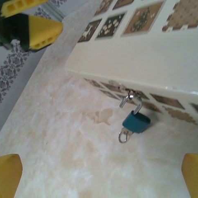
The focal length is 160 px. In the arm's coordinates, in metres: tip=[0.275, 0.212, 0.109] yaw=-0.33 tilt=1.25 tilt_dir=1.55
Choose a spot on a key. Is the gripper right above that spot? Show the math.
Key: at (123, 135)
Where the gripper would land: (171, 187)
Gap right in the picture ≈ -0.046 m
Gap up in the picture ≈ 0.068 m
Picture right, in the arm's axes = (cos(yaw), sin(yaw)) = (cos(-0.33), sin(-0.33)) = (0.946, -0.324)
Picture up, in the arm's axes = (-sin(yaw), cos(yaw)) = (0.324, 0.946)
Move = gap right × picture right + gap up × picture up = -0.046 × (0.946, -0.324) + 0.068 × (0.324, 0.946) = (-0.021, 0.079) m
Target = tip + move = (0.275, 0.212) + (-0.021, 0.079) = (0.254, 0.291) m
Distance to move = √((-0.021)² + 0.079²) = 0.082 m
Lined up (within 0.02 m)? 0.082 ≥ 0.02, so no
